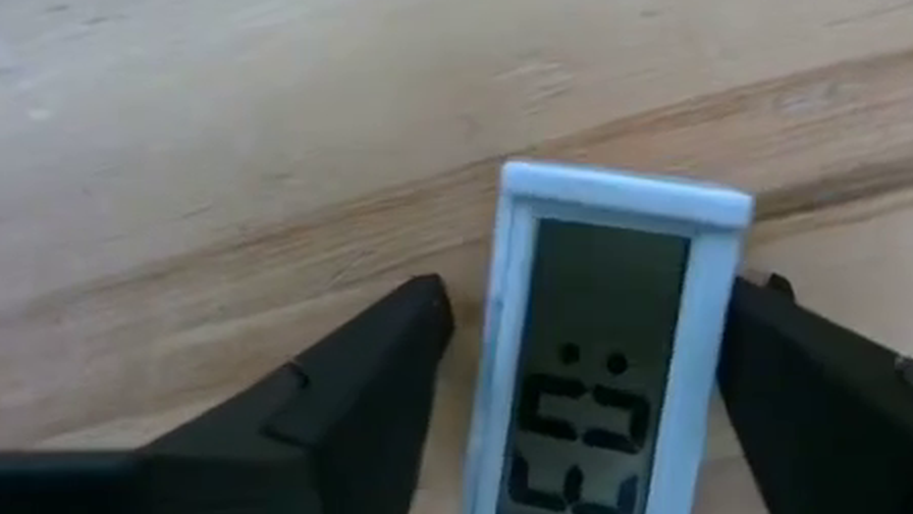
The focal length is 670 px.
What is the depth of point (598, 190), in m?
0.094
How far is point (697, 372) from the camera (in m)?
0.097
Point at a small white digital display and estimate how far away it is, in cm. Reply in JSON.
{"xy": [606, 268], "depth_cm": 9.8}
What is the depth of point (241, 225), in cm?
11.1
